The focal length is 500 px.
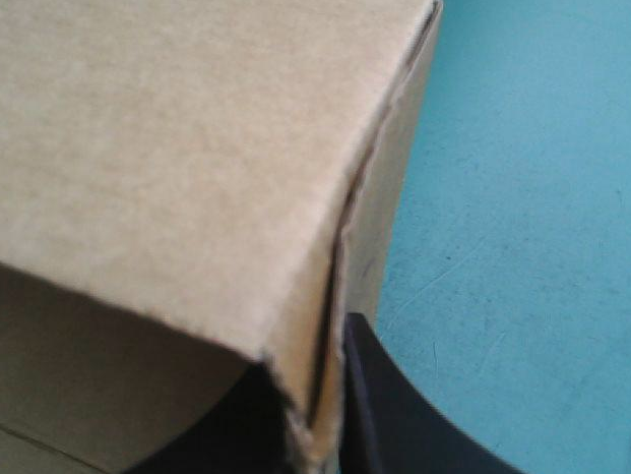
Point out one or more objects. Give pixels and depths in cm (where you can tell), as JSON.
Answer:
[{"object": "table", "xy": [519, 198], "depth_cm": 30.8}, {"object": "box", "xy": [176, 149]}]

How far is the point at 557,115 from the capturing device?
343mm

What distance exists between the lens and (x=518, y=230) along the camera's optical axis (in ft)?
0.970

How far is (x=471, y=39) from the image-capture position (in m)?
0.384

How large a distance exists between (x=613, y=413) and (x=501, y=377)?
0.052 m

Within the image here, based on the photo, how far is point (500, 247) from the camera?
0.950 feet

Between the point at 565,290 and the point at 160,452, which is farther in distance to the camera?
the point at 565,290

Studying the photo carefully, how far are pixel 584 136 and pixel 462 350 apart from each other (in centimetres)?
17.8

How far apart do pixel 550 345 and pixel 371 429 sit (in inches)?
8.62

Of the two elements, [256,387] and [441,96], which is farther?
[441,96]

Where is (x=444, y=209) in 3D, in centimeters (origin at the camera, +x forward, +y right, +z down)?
(30.4, 7.8, -1.7)

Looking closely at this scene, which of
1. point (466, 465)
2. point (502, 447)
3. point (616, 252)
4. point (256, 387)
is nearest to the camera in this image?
point (466, 465)

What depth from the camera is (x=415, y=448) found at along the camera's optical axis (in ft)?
0.227

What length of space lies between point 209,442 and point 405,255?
0.228 meters

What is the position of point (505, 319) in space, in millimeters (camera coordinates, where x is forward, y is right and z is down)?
(267, 100, 43)

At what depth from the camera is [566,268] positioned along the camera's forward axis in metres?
0.283

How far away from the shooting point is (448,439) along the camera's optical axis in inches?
2.82

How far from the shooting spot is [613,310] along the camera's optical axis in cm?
26.9
